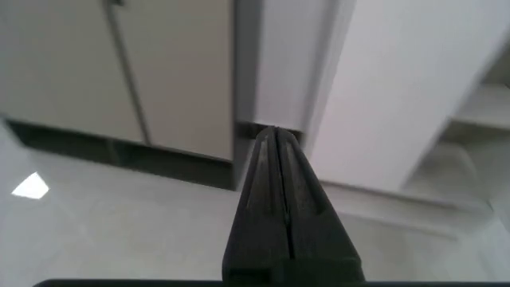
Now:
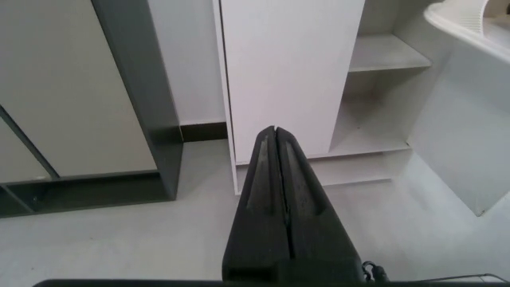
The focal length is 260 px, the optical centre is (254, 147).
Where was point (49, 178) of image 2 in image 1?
[144, 142]
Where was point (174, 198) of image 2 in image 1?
[235, 190]
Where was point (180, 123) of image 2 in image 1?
[255, 120]
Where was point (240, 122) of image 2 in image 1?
[322, 141]
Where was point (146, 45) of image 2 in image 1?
[253, 47]
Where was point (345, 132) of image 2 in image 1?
[421, 175]
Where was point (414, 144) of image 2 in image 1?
[500, 211]
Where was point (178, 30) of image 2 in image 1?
[283, 37]
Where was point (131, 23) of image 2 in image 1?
[249, 27]
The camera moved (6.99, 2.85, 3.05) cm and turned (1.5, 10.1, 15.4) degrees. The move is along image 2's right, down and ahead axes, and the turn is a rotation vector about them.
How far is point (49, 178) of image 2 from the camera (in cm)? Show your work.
In image 1: (144, 142)
Lens distortion: small
Corrected for the turn = (144, 142) rotated by (-1.5, -10.1, -15.4) degrees = (89, 187)
Shift in x = 89 - 49 = 40 px
Pixels from centre = 89 - 254 = -165 px
Depth = (focal length × move right - pixels from centre × move ahead) / shift = (260 × 6.99 - (-165) × 3.05) / 40 = (1817.4 - (-503.25)) / 40 = 2320.65 / 40 = 58.0 cm
